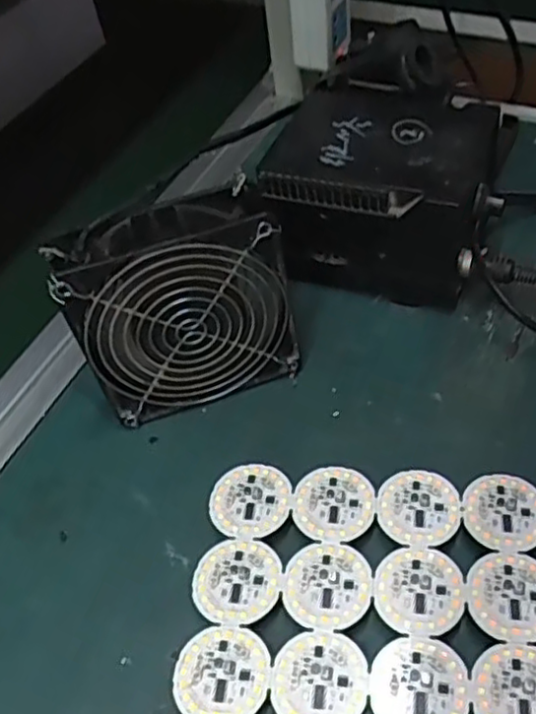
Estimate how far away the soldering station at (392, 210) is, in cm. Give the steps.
Edge pixels: (256, 176), (495, 176)
True size ~ 16.6 cm
Size in pixels = 495 - 256 = 239 px
Focal length ~ 670 px
Distance from the camera = focal length * true size / size in pixels = 670 * 16.6 / 239 = 46.5 cm
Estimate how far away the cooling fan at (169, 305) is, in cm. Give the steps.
Edge pixels: (53, 302), (278, 227)
True size ~ 13.7 cm
Size in pixels = sqrt((278 - 53)**2 + (302 - 227)**2) = 237 px
Distance from the camera = focal length * true size / size in pixels = 670 * 13.7 / 237 = 38.7 cm
